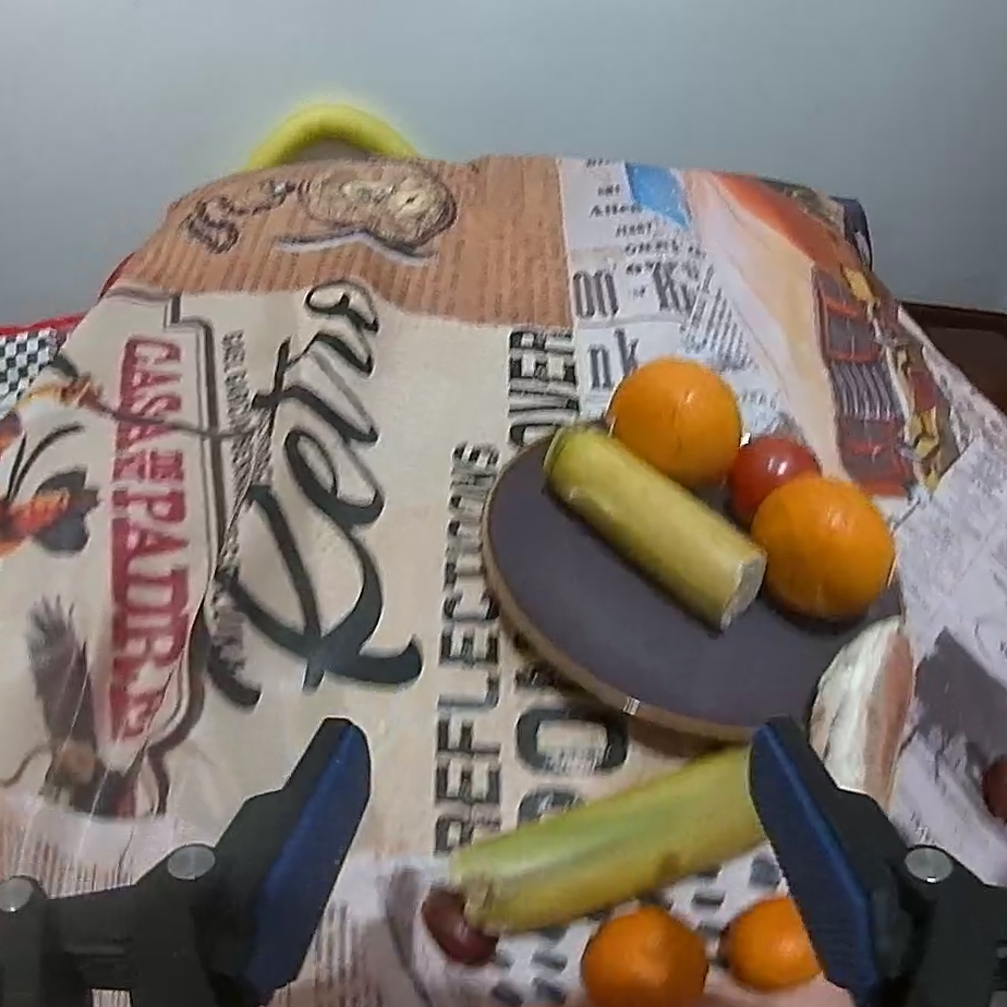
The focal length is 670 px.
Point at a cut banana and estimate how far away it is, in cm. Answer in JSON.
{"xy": [652, 536], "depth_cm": 27.3}
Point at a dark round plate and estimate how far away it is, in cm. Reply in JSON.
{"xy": [617, 618], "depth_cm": 27.0}
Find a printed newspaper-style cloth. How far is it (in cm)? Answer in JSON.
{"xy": [146, 509], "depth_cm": 26.4}
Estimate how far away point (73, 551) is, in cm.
23.4
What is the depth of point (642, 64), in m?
1.054
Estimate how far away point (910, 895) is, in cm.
6.8
